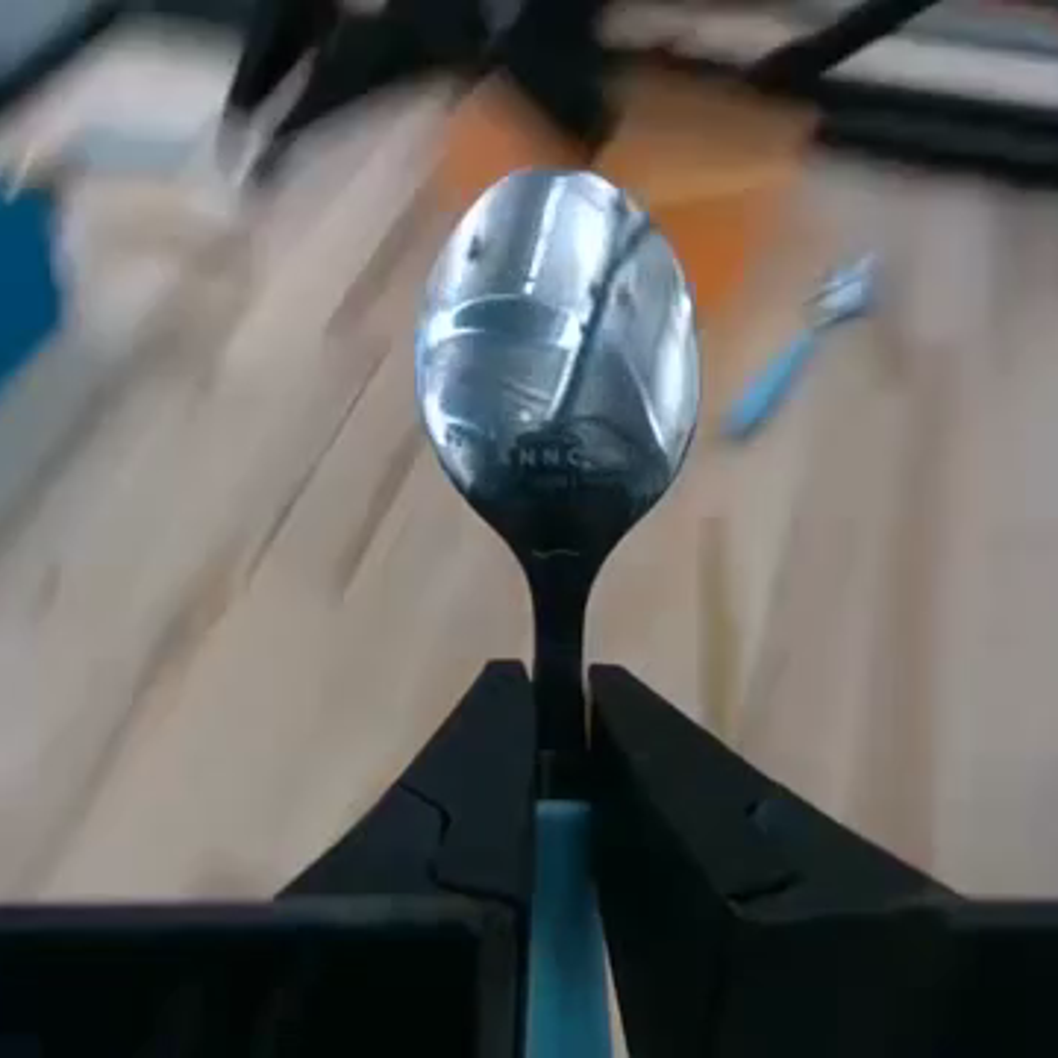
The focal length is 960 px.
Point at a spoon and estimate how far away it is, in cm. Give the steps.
Pixel: (556, 339)
Edge pixels: (558, 171), (558, 794)
Size in the image = 794 - 171 = 623 px
Physical size ≈ 6.8 cm
Depth = focal length * physical size / size in the image = 960 * 6.8 / 623 = 10.5 cm
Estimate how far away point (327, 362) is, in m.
0.516
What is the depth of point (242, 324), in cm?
53.5
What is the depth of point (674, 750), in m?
0.081
